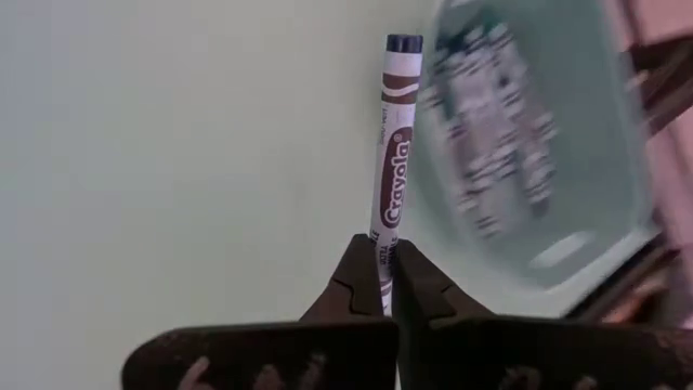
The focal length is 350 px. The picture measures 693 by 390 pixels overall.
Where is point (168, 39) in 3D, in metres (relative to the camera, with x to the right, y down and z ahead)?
(-0.082, -0.070, 0.154)

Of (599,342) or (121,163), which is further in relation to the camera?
(121,163)

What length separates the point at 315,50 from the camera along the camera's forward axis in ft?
0.574

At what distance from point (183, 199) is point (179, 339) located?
13.8 centimetres

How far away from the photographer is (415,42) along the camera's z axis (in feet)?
0.256

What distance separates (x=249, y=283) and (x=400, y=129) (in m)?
0.119

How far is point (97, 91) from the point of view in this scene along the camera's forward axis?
0.147 meters

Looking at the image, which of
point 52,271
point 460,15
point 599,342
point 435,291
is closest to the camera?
point 599,342

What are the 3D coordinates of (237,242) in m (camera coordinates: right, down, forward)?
(-0.054, 0.021, 0.167)

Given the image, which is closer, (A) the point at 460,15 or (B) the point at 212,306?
(B) the point at 212,306

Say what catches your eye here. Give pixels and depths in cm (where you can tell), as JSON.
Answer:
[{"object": "bin", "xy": [520, 142]}, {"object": "blue crayon", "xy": [390, 153], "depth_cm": 8.7}]

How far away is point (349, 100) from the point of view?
0.181 m

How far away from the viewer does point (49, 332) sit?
0.145m

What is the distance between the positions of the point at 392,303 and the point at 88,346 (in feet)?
0.469

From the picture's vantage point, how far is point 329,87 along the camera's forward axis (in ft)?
0.583

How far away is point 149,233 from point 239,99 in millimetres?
73

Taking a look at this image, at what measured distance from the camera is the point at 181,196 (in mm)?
159

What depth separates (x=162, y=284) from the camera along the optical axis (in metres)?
0.158
